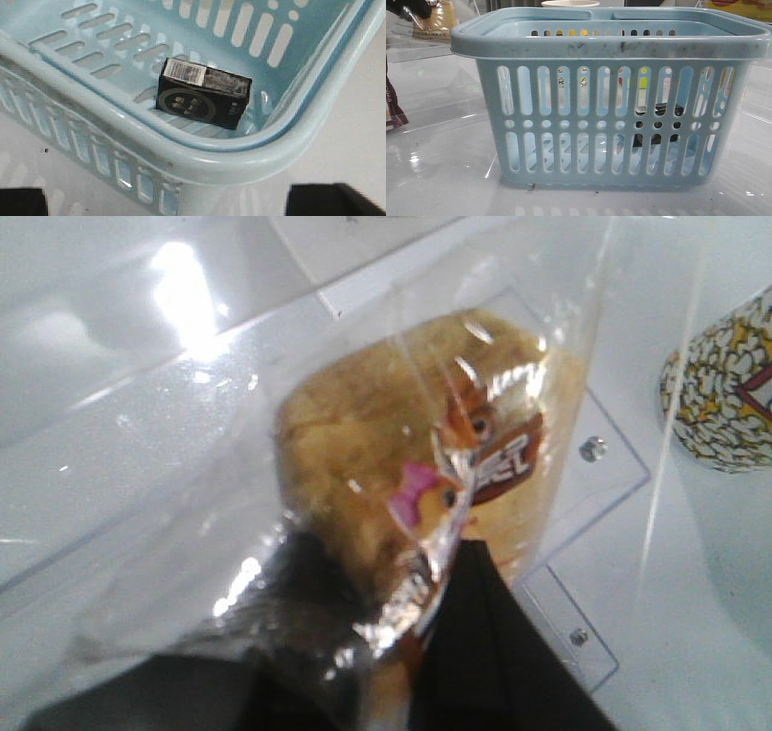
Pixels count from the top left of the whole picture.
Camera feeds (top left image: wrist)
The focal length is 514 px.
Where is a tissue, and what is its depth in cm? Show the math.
Location: (204, 92)
Edges: (159, 81), (246, 106)
Size in pixels = sqrt((246 - 159)**2 + (106 - 81)**2) = 91 px
Physical size ~ 7.2 cm
Distance from the camera = focal length * physical size / size in pixels = 514 * 7.2 / 91 = 40.7 cm
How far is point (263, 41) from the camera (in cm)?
46.2
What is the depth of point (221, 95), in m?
0.403
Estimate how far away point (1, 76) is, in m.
0.357
